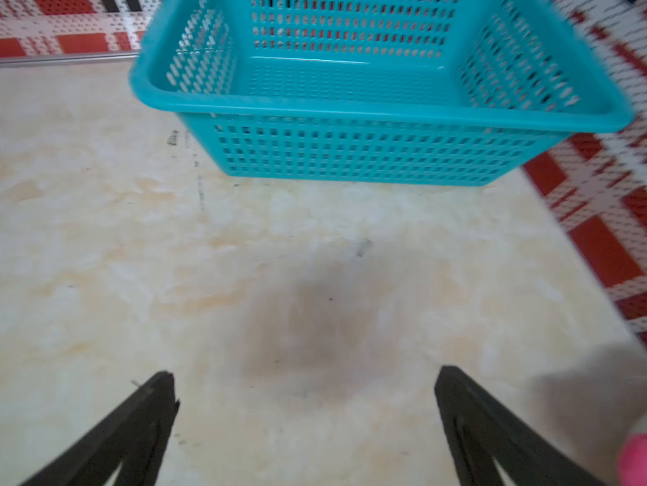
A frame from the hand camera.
### The spot at (x=351, y=453) — depth? A rough figure will do. Say it as you would aloud.
eighteen centimetres

### How much larger is the depth of the spot at (x=492, y=354) than that of the spot at (x=131, y=378)? A rough figure will do. Say it as you would aloud.
four centimetres

### What's the length of the vector from the spot at (x=492, y=354) to the spot at (x=351, y=453)? A rough figure will do. Say it as you would aloud.
thirteen centimetres

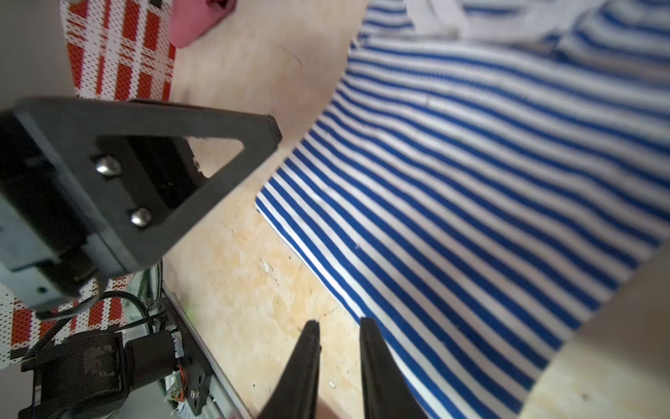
### The spot at (x=165, y=56) — depth? A rough figure will do. Say it as you would aloud.
fifty-three centimetres

### How much larger is the depth of the spot at (x=230, y=55) than that of the spot at (x=272, y=303)? A rough figure will do. Say it as you would aloud.
nine centimetres

### What's the length of the vector from the spot at (x=207, y=72) to the spot at (x=165, y=56)? A rough figure will do. Say it as you would aloud.
twenty-four centimetres

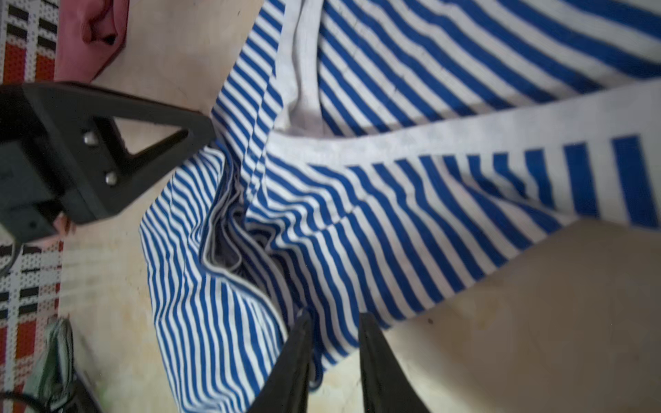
### The spot at (x=579, y=270) — depth? A rough figure will do. Say it as you would aloud.
eight centimetres

### How much larger is the depth of the spot at (x=336, y=247) than that of the spot at (x=438, y=147)? A rough figure will do. Say it as you would aloud.
three centimetres

### What's the length of the vector from the spot at (x=245, y=205) to the spot at (x=255, y=156)? A rough figure will do. Say it as you would aloud.
three centimetres

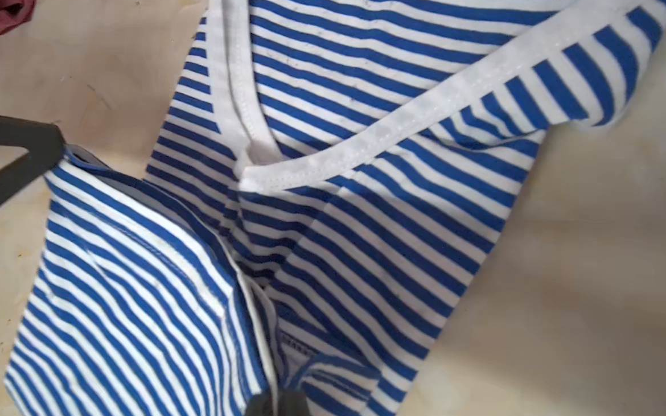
### The spot at (x=526, y=346) — depth? A rough figure will do. Say it as you would aloud.
sixteen centimetres

### How much larger is the depth of the spot at (x=304, y=95) than that of the spot at (x=599, y=189)? A rough figure will do. Say it as you would aloud.
five centimetres

### What's the length of the vector from the spot at (x=495, y=378) to the spot at (x=304, y=95)? A rough figure will do. Say it as you would aloud.
fifteen centimetres

